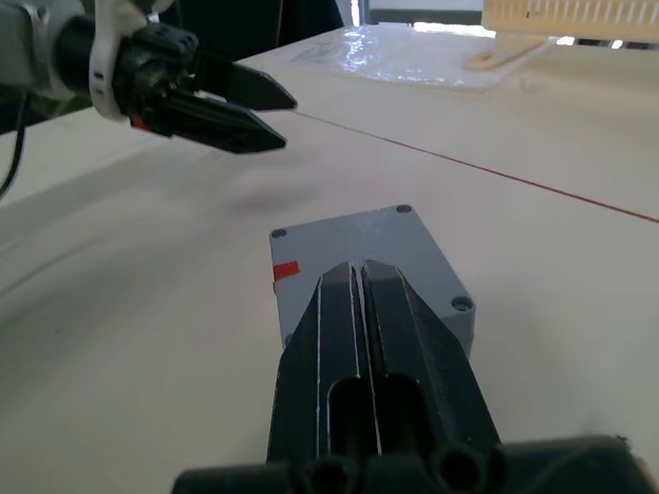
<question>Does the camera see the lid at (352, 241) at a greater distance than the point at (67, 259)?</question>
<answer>nope</answer>
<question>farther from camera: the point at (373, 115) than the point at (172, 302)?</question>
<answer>yep</answer>
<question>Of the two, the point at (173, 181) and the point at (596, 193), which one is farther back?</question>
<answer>the point at (173, 181)</answer>
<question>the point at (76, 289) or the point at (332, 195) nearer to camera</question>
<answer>the point at (76, 289)</answer>
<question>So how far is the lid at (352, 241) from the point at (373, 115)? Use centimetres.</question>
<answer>29.6cm</answer>
